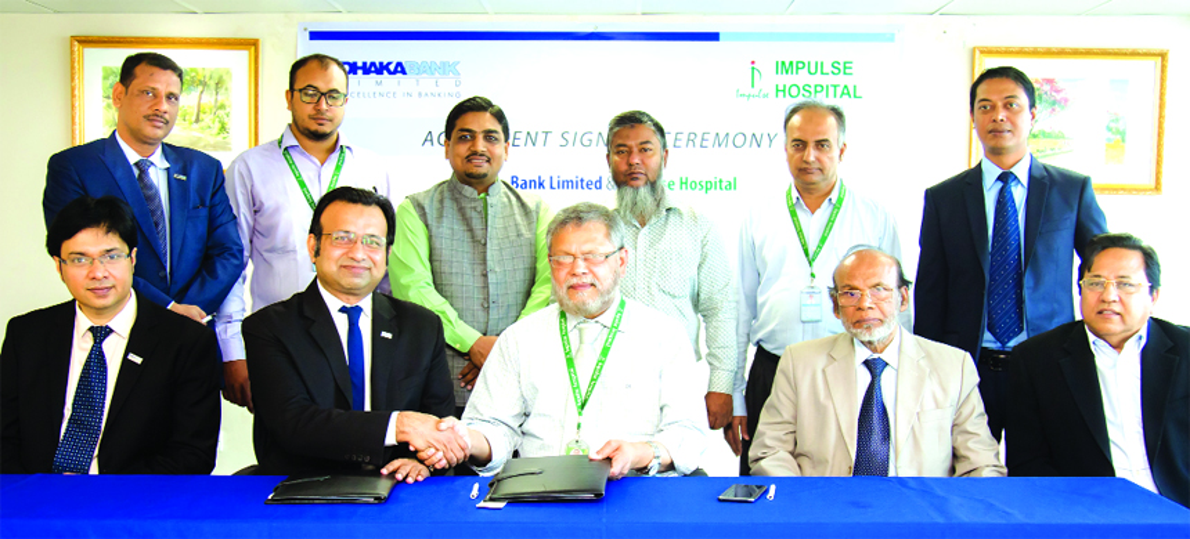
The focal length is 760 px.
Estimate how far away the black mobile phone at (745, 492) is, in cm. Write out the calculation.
Edges: (717, 498), (767, 488)
Actual size across the view ≈ 11.3 cm
Size in pixels = √((767 − 717)² + (498 − 488)²) = 51 px
Depth = focal length × actual size / size in pixels = 760 × 11.3 / 51 = 168.4 cm
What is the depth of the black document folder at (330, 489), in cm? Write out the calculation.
Edges: (273, 489), (392, 488)
Actual size across the view ≈ 26.7 cm
Size in pixels = √((392 − 273)² + (489 − 488)²) = 119 px
Depth = focal length × actual size / size in pixels = 760 × 26.7 / 119 = 170.5 cm
